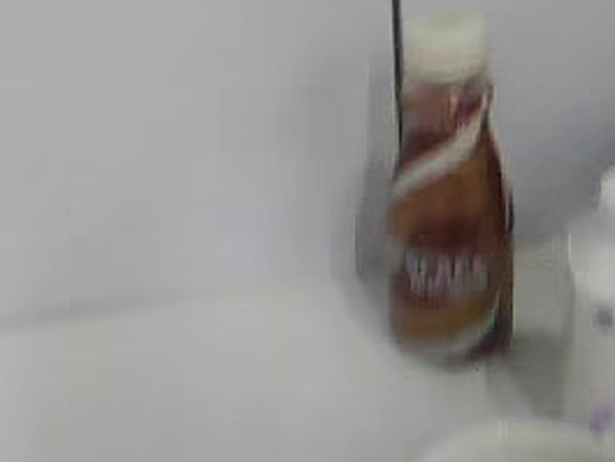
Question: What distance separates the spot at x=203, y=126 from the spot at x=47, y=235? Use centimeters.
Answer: ~9.5 centimeters.

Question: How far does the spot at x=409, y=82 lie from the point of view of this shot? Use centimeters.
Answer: ~47.5 centimeters.

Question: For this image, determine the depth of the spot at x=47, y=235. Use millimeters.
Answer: ~555 millimeters.

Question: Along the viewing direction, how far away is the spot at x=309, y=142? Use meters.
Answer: ~0.556 meters.

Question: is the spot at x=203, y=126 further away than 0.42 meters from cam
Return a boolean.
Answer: True

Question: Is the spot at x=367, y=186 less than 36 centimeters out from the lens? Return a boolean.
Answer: False

